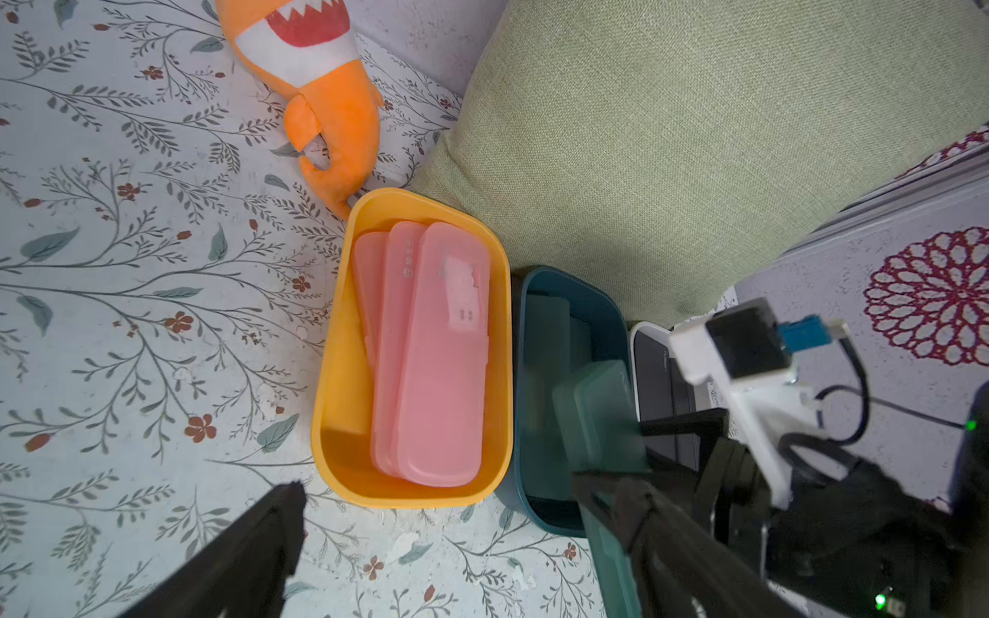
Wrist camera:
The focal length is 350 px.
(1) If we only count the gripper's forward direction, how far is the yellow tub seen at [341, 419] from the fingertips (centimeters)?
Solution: 16 cm
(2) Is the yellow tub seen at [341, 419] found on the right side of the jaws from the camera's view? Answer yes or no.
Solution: No
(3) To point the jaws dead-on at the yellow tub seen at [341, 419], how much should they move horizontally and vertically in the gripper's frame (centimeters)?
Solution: 11 cm to the left / 12 cm down
